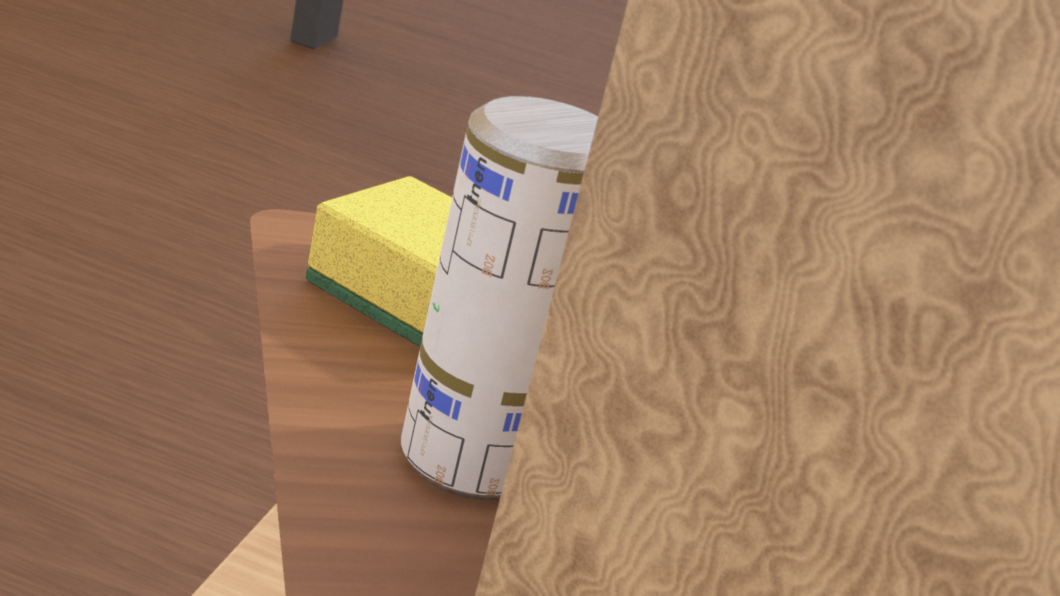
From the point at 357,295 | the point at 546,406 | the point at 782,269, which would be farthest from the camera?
the point at 357,295

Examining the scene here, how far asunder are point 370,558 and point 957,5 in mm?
281

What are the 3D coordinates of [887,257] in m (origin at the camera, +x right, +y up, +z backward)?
(0.067, 0.008, -0.269)

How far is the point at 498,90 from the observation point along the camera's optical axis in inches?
122.35

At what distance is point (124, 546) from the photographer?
1549 mm

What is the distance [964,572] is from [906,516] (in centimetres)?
1.5

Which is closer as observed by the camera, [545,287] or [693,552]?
[693,552]

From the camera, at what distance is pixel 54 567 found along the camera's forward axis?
1.50m

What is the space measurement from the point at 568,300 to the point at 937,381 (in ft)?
0.32

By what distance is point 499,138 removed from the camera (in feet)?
1.46

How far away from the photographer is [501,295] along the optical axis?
1.511ft

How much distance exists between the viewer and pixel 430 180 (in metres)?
2.60

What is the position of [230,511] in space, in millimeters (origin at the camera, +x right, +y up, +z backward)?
(-344, -245, -1642)

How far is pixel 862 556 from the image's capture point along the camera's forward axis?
284mm

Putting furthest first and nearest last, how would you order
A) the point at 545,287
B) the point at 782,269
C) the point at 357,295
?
the point at 357,295, the point at 545,287, the point at 782,269

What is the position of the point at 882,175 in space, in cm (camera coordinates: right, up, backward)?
(6.6, 2.3, -26.6)

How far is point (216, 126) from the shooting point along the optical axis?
8.538 feet

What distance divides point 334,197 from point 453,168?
0.30m

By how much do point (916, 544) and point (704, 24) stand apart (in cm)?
11.1

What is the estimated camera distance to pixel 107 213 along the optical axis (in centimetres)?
221.4

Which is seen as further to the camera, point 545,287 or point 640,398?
point 545,287

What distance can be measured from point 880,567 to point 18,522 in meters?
1.42

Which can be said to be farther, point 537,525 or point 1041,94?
point 537,525
